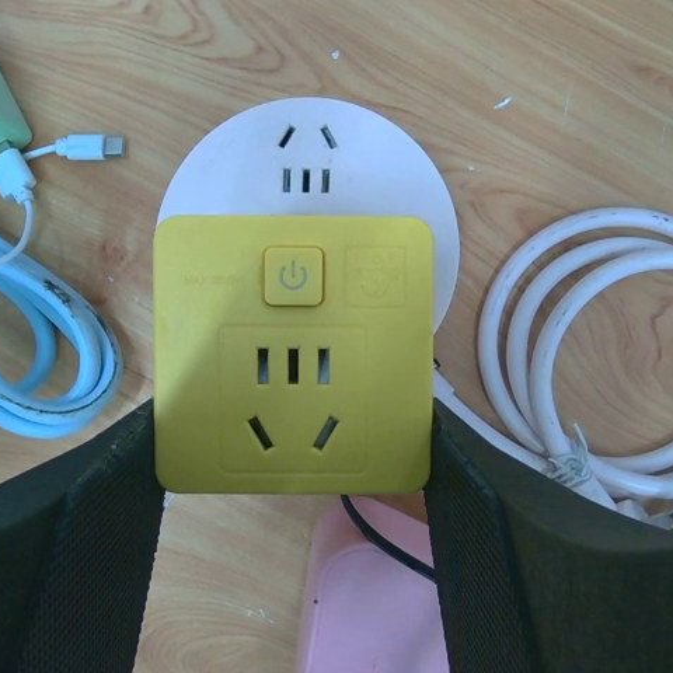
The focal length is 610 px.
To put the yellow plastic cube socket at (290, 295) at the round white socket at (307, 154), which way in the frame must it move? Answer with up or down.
up
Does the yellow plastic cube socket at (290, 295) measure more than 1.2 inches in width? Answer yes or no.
Yes
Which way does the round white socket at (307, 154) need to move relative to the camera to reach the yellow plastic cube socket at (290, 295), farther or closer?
closer
